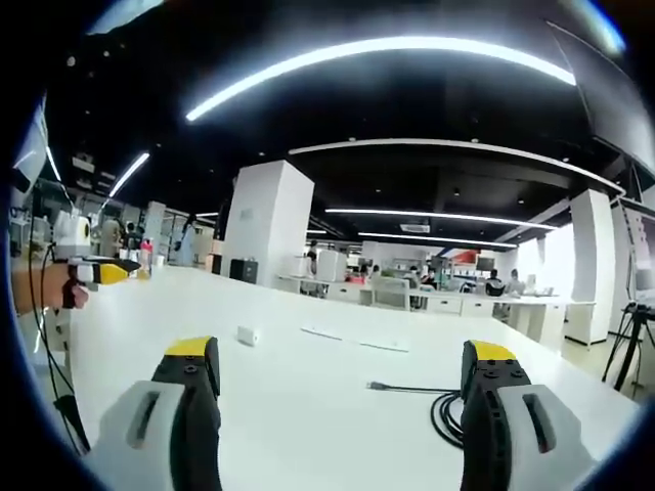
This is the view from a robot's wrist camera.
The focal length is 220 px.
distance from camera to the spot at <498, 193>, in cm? 331.8
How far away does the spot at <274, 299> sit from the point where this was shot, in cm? 101.2
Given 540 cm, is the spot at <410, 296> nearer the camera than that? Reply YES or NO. YES
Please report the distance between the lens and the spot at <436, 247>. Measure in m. 5.527
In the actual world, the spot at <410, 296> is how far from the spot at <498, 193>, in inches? 117.8
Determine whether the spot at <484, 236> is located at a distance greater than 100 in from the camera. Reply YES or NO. YES
